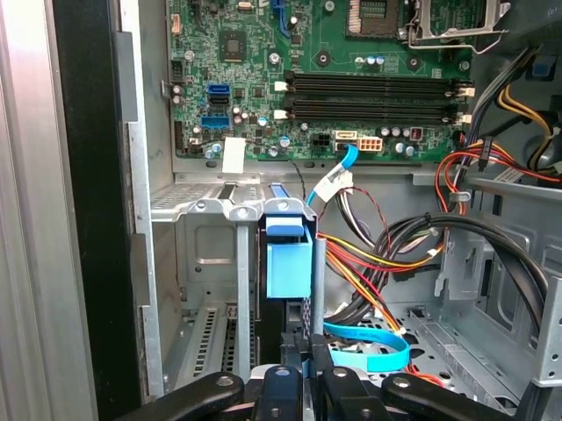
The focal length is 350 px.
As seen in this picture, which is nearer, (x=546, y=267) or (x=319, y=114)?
(x=546, y=267)

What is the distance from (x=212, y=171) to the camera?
29.4 centimetres

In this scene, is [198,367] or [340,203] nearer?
[198,367]

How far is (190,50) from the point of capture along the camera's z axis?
0.870 feet

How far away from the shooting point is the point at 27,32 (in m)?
0.271

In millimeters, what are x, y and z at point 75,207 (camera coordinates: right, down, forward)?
(-78, -3, 131)

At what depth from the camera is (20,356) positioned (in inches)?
12.83

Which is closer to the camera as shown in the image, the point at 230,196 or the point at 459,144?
the point at 230,196

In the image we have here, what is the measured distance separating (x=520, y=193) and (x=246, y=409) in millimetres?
230

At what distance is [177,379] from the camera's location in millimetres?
214

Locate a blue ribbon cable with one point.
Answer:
[368,346]

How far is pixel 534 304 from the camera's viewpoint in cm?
20.8

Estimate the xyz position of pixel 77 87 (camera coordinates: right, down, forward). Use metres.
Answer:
(-0.072, -0.046, 0.122)

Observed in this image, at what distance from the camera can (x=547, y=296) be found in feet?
0.571

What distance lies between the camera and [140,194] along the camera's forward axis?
138mm

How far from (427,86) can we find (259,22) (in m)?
0.143

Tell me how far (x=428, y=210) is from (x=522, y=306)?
11.6 centimetres

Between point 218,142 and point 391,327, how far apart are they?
0.200 m

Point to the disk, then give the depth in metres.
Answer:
[289, 261], 0.159 metres
